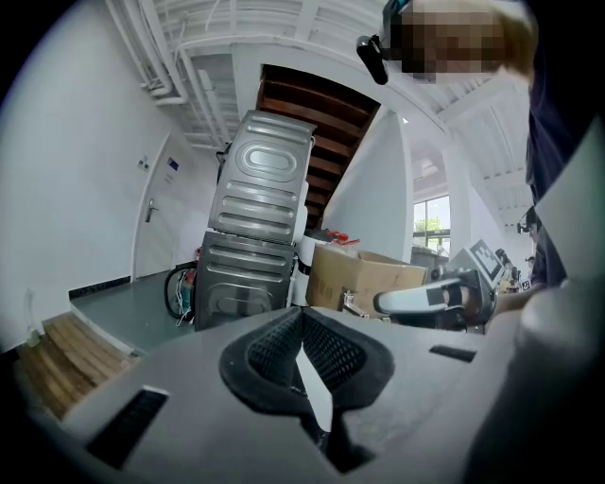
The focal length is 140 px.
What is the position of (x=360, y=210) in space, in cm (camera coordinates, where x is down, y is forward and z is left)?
(-34.7, 155.5, -66.9)

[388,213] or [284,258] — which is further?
[388,213]

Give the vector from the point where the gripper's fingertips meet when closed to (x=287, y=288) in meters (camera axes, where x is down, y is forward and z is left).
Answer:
(0.218, 0.664, 0.089)

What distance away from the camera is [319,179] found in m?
1.98

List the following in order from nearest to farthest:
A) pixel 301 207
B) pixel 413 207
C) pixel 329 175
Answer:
pixel 301 207 → pixel 413 207 → pixel 329 175

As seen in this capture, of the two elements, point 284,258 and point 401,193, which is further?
point 401,193

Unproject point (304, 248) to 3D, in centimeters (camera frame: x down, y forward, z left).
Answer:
(7.9, 145.4, -2.6)

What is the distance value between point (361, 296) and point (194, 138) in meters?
3.06

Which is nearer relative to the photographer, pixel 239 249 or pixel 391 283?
pixel 391 283

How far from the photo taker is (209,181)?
2782mm

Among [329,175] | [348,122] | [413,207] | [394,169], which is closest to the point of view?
[413,207]

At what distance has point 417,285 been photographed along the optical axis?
67.1cm

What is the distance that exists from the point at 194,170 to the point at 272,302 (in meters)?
2.86

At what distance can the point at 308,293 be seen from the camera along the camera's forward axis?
3.384 feet

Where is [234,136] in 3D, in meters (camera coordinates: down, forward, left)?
(-0.627, 0.702, 0.406)

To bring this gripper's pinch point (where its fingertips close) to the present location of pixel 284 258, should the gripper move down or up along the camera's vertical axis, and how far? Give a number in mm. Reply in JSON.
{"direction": "down", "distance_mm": 46}

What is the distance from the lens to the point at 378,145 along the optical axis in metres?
1.33

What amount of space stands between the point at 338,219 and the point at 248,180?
5.218 feet

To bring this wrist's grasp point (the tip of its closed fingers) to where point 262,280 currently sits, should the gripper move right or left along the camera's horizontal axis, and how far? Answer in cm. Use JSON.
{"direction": "left", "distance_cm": 22.4}

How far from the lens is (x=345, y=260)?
0.66 meters

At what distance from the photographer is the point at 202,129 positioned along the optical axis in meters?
1.65

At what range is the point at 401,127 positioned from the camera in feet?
3.29

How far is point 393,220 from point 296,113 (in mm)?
1449

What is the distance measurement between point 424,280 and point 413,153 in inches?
101.19

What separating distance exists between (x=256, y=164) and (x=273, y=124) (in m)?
0.32

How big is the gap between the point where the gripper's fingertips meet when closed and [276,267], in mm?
673

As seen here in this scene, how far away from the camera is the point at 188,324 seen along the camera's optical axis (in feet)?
3.06
